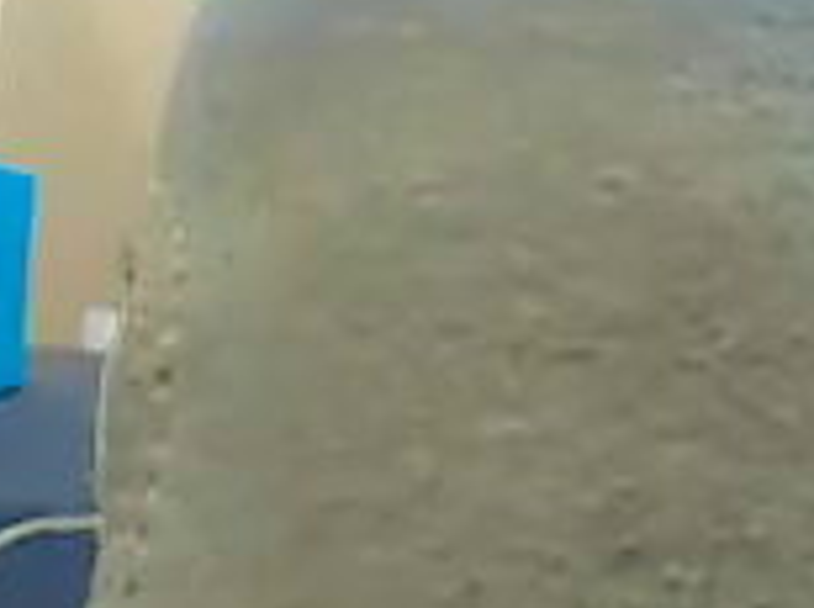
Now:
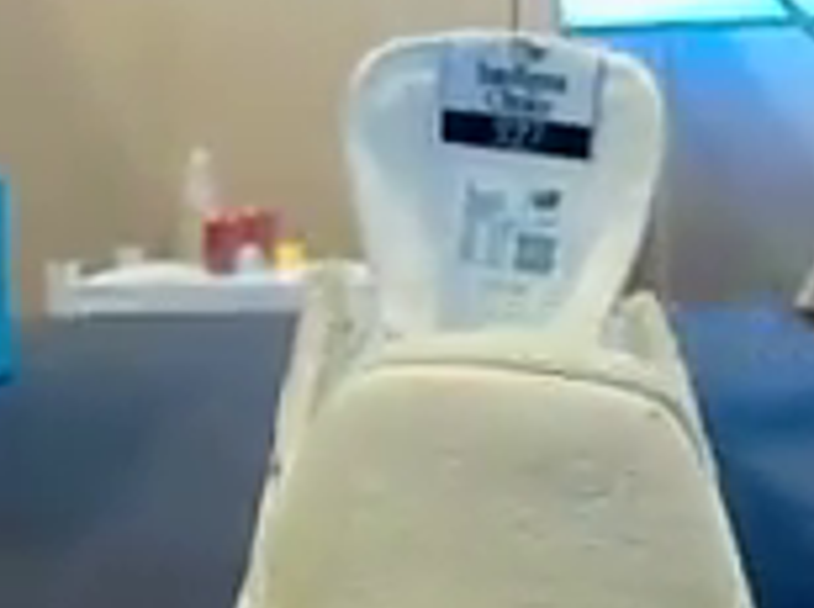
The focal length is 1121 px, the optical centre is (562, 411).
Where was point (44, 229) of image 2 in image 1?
[81, 272]
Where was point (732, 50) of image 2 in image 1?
hidden
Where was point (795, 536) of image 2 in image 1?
out of view
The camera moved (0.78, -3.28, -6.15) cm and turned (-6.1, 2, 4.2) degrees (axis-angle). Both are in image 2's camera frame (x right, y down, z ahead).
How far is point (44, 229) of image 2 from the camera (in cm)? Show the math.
In image 1: (81, 272)
Lens distortion: too large to triangulate
Depth by eye ≈ 242.3 cm
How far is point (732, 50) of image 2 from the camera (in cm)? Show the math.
In image 1: hidden, so can't triangulate
Depth by eye ≈ 209.7 cm
